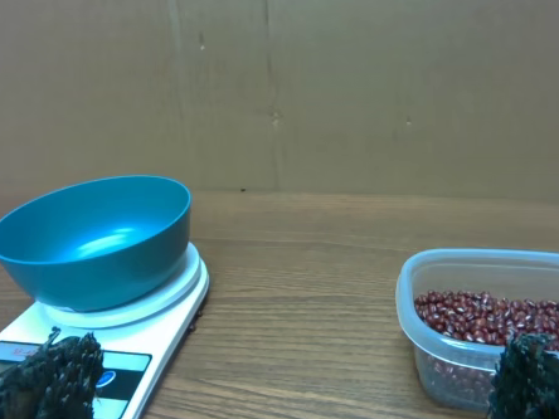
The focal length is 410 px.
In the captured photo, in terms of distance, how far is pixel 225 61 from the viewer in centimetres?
58.4

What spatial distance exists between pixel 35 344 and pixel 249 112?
39.8 centimetres

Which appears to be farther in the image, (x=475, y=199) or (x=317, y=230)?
(x=475, y=199)

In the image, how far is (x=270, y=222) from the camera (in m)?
0.56

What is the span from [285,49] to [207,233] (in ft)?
0.89

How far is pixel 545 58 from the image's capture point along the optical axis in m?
0.49

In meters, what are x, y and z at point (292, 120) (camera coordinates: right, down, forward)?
(0.020, -0.130, 0.598)

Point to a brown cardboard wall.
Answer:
[408,87]

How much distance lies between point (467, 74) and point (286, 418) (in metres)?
0.46

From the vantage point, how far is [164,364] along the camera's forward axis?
1.061 feet

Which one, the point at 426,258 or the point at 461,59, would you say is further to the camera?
the point at 461,59

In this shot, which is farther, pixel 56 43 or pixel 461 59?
pixel 56 43

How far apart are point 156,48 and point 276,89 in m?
0.18

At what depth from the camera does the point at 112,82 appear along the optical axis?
639 millimetres

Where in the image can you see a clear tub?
[534,327]

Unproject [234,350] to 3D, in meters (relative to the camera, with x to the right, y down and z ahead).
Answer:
(-0.038, 0.120, 0.351)

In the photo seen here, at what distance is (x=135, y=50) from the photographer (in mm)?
609

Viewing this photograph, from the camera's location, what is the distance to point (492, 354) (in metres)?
0.23

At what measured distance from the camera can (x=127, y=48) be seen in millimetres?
611
